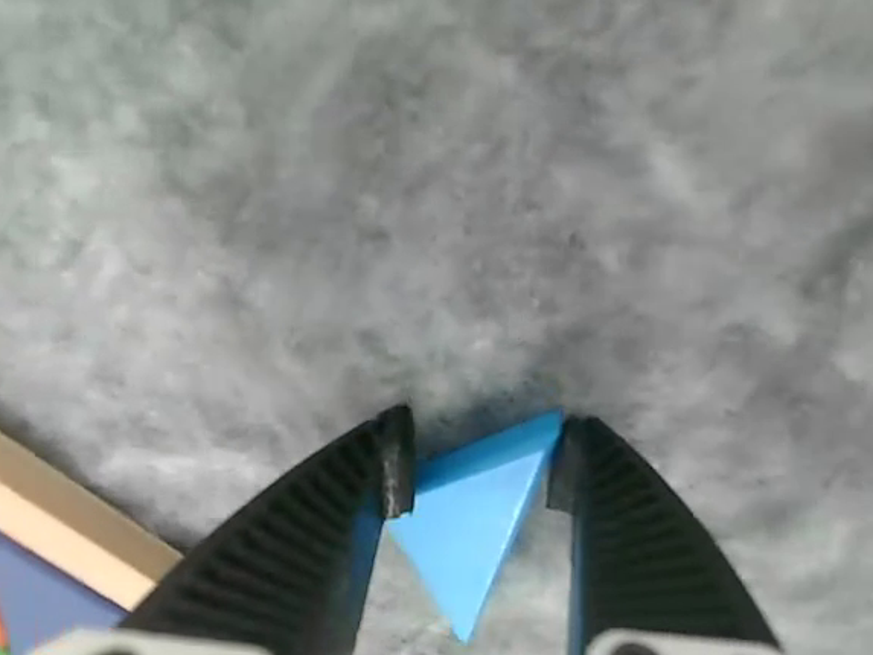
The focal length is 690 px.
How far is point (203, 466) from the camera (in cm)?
12.7
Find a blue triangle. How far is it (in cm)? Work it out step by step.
Pixel: (473, 523)
Edges: (418, 483), (519, 530)
Span in pixels = √((519 - 418)² + (530 - 483)²) = 111 px
True span ≈ 1.8 cm
Distance from the camera = focal length · true span / span in pixels = 690 · 1.8 / 111 = 11.2 cm
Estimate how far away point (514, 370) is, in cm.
11.3
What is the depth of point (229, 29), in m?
0.092
